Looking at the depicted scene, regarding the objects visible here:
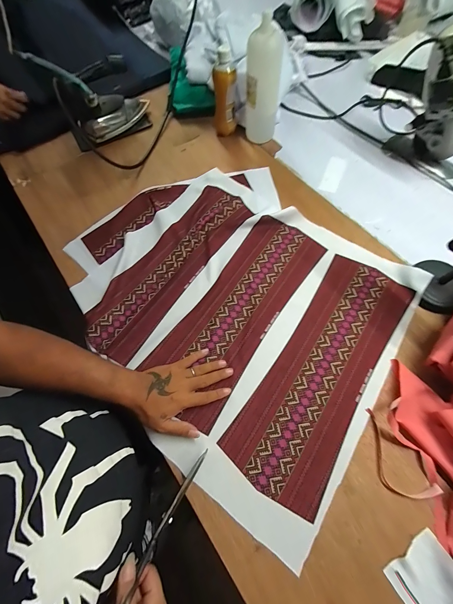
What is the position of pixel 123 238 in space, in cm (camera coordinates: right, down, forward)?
(-23.5, -14.6, 58.8)

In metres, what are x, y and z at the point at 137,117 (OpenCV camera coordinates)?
(-0.258, -0.537, 0.746)

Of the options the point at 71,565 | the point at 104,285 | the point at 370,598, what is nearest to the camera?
the point at 71,565

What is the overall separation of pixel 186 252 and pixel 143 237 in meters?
0.114

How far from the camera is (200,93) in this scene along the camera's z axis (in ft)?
2.392

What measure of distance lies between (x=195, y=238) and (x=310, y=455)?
0.472 m

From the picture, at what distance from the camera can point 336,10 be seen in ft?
2.714

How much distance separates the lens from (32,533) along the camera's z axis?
22.4 centimetres

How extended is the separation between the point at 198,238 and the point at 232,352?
0.268 meters

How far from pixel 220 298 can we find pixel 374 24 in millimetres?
1226

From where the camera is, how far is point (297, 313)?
0.511 meters

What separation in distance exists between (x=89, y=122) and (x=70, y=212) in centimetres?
27.3

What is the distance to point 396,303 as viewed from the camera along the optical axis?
1.682ft

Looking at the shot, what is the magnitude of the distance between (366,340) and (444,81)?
52.3 centimetres

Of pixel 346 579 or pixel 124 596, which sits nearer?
pixel 124 596

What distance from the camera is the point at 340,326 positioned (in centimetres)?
49.8

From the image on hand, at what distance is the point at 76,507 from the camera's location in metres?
0.262

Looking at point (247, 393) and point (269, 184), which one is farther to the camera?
point (269, 184)

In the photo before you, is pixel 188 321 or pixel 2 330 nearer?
pixel 2 330

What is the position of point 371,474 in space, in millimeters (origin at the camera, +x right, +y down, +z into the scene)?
(224, 266, 397)

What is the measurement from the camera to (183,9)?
838 millimetres

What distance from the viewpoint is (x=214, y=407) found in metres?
0.441

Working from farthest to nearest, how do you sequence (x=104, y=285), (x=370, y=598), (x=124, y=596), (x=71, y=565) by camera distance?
(x=104, y=285)
(x=370, y=598)
(x=124, y=596)
(x=71, y=565)
